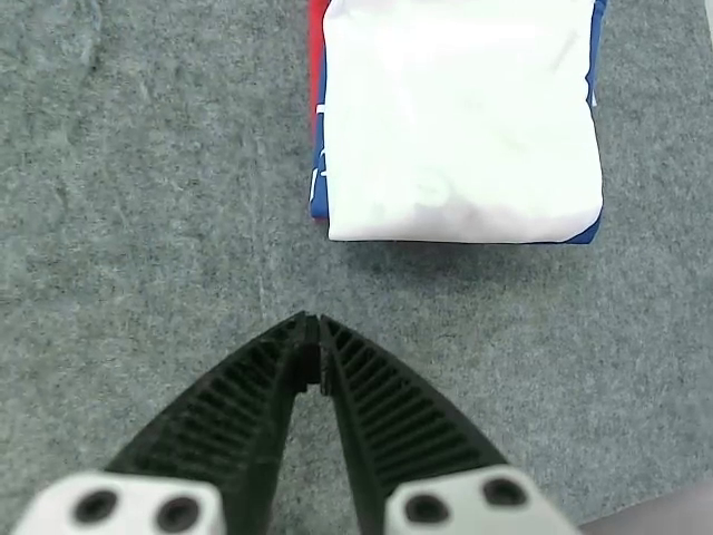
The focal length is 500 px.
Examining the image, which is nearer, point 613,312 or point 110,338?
point 110,338

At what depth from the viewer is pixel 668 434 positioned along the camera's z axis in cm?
36.7

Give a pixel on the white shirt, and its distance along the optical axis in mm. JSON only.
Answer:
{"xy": [460, 116], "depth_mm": 270}

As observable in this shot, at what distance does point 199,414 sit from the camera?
95mm

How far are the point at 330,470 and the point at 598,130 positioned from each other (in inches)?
12.27

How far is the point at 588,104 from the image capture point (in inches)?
11.16

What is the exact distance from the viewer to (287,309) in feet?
0.952

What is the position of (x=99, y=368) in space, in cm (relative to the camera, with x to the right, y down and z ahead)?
(-12.6, 5.4, 25.6)

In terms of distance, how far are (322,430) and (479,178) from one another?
16.4 centimetres

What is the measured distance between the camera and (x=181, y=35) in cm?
28.9

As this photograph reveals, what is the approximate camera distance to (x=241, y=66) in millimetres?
297

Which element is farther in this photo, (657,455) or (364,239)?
(657,455)

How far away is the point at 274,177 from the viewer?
0.296 metres

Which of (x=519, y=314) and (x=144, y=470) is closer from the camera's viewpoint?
(x=144, y=470)

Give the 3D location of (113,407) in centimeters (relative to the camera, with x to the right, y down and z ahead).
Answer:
(-11.9, 7.3, 25.6)

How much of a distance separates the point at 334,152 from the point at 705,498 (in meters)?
0.374

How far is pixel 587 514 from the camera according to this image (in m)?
0.336

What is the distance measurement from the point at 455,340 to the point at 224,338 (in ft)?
0.470
